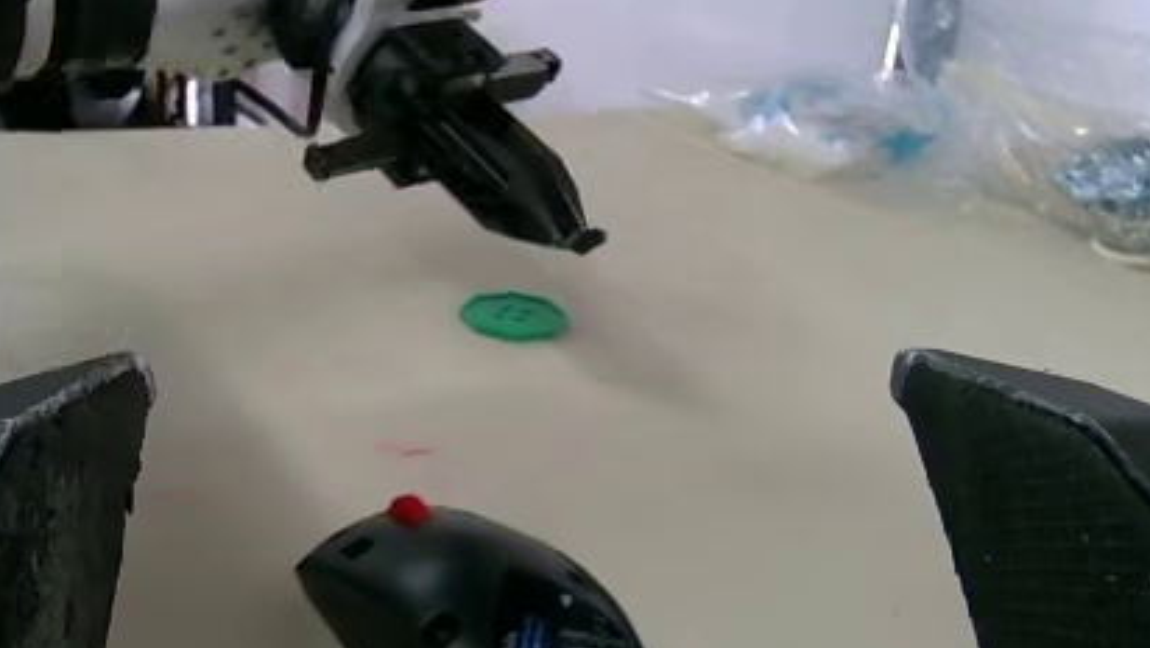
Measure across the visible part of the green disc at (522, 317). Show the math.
Real size ≈ 4.8 cm
Edge pixels: (461, 317), (568, 317)
Size in the image = 568 - 461 = 107 px
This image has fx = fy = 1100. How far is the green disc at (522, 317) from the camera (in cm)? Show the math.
Depth = focal length × real size / size in the image = 1100 × 4.8 / 107 = 49.3 cm
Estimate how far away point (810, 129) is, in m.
0.784
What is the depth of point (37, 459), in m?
0.076
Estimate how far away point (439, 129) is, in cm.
44.5
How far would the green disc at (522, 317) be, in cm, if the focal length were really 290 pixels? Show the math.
Depth = focal length × real size / size in the image = 290 × 4.8 / 107 = 13.0 cm
